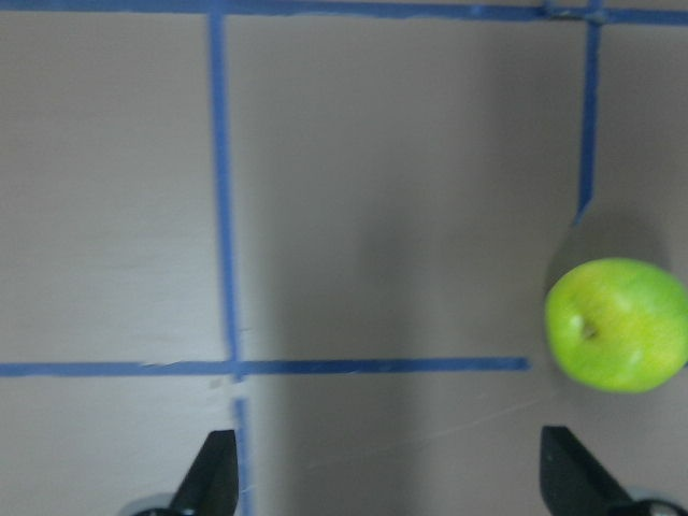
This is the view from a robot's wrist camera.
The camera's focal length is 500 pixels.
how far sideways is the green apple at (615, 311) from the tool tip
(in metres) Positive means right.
+0.167

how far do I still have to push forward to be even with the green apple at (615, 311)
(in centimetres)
17.8

